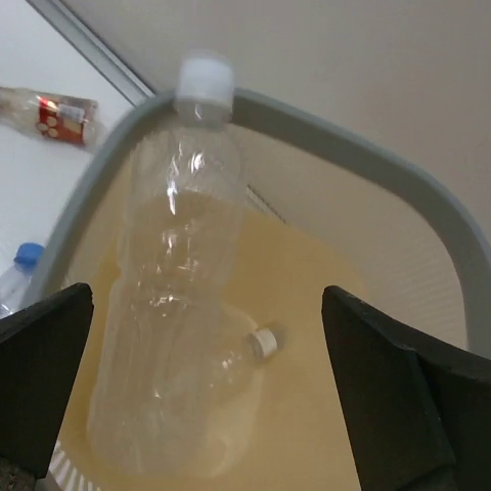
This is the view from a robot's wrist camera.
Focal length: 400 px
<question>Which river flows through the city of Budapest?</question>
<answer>The Danube flows through Budapest.</answer>
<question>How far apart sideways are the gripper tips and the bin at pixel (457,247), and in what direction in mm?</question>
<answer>That's 165 mm to the right.</answer>
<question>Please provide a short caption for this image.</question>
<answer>Plastic bottles in and around a bin</answer>
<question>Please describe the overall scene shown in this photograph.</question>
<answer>A clear plastic bottle with a white cap is seen over a round container with a grey rim, and another bottle with a white cap lies inside the container. Two more bottles rest on a white surface to the left, one with a red label and one with a blue cap. Dark gripper fingers are visible at the lower left and lower right.</answer>
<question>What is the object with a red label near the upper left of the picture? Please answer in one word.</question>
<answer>Bottle</answer>
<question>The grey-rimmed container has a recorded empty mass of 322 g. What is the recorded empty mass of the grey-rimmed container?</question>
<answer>322 g</answer>
